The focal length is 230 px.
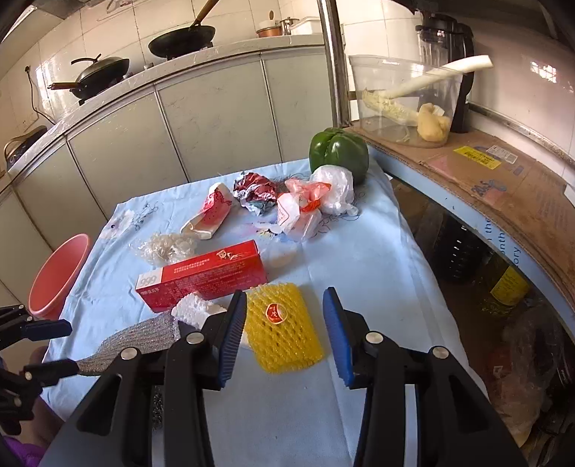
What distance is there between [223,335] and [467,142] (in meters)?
0.541

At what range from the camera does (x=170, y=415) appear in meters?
0.039

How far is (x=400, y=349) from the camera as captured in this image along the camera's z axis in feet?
0.232

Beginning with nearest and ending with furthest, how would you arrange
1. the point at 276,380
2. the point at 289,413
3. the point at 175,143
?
the point at 289,413 → the point at 276,380 → the point at 175,143

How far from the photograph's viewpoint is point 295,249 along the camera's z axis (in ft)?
0.861

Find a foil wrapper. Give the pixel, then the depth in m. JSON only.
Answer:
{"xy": [255, 188], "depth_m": 0.295}

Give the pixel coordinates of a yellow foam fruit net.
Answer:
(283, 332)

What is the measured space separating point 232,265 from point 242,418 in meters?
0.138

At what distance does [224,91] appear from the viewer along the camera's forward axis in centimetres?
68.8

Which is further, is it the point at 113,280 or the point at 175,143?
the point at 175,143

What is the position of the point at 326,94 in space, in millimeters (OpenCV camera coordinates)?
(169, -595, 850)

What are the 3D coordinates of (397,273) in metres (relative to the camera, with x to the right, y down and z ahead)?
(0.110, 0.040, 0.209)

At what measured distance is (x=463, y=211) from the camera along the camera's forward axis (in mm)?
251

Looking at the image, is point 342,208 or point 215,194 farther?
point 215,194

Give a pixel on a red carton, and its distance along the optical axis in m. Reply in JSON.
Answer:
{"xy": [205, 277], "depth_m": 0.208}

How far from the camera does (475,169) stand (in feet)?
0.859

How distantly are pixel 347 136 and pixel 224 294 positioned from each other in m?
0.256

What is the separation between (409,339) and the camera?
0.158 meters

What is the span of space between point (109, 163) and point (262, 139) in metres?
0.615

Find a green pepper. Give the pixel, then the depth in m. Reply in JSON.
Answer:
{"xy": [340, 149], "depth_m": 0.278}

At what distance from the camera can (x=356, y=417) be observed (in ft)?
0.399

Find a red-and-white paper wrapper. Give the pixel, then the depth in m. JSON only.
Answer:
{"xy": [211, 209], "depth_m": 0.297}
